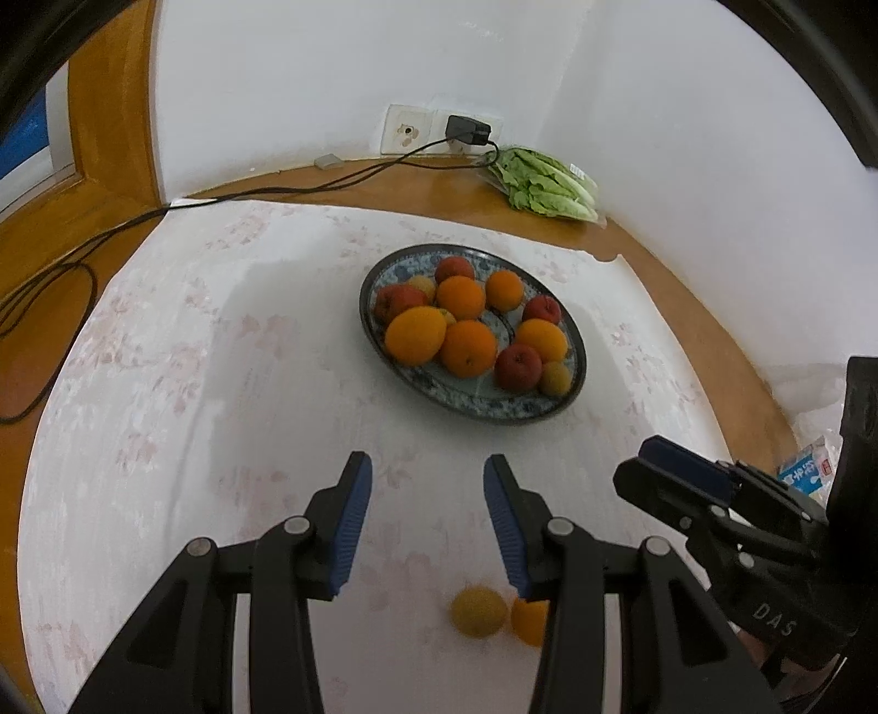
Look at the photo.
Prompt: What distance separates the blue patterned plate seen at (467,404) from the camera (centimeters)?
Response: 19.8 cm

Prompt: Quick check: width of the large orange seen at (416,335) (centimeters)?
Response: 3.2 cm

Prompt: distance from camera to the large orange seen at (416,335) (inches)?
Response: 7.4 in

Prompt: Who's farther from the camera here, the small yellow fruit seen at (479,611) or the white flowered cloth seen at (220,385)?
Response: the white flowered cloth

